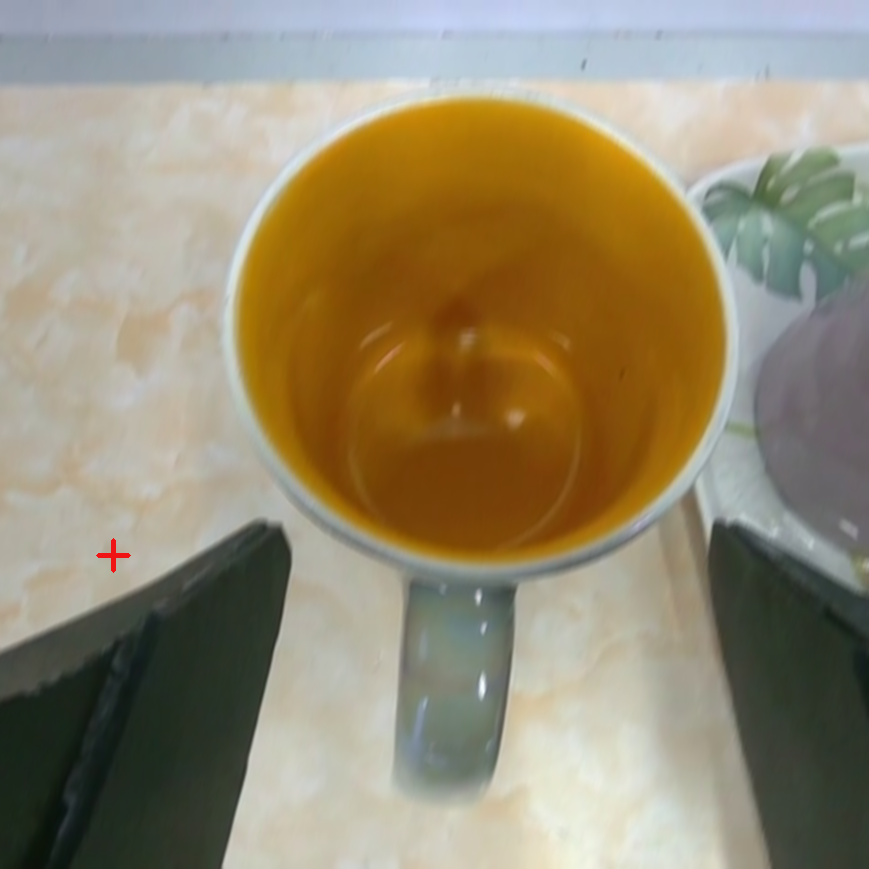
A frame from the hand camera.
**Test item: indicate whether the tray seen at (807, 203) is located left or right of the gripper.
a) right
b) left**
a)

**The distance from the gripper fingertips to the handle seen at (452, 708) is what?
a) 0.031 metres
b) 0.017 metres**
a)

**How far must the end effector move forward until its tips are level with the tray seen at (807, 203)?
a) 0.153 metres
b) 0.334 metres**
a)

